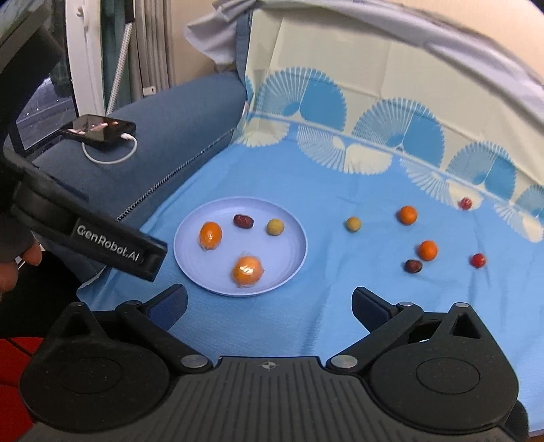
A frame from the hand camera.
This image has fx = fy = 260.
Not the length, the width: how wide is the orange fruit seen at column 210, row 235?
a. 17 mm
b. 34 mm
b
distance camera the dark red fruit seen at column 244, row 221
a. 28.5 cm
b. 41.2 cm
b
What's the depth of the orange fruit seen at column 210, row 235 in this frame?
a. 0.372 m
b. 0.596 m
a
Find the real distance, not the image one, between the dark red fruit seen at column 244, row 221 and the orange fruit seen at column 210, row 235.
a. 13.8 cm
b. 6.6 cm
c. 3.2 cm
b
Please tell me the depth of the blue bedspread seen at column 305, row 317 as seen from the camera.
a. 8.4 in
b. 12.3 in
b
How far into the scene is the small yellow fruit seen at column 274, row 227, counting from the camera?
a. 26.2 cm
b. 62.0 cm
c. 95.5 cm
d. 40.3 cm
d
